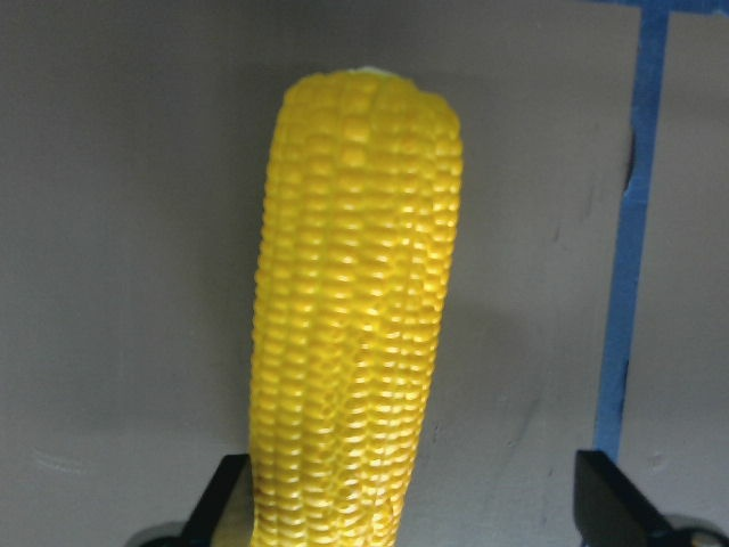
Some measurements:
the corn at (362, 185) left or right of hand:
left
